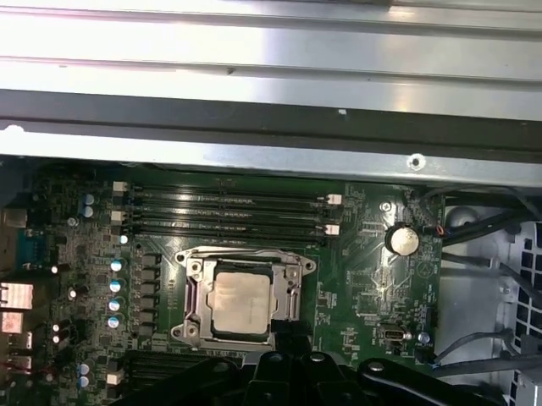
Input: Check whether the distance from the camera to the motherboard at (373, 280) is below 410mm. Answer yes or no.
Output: Yes.
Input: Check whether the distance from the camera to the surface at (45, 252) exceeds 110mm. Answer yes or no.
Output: Yes.
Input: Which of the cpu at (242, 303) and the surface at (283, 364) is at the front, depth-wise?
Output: The surface at (283, 364).
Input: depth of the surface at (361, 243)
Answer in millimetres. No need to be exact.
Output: 247mm.
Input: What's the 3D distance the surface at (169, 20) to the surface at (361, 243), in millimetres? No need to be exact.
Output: 233mm.
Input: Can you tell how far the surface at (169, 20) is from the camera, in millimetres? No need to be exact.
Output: 269mm.
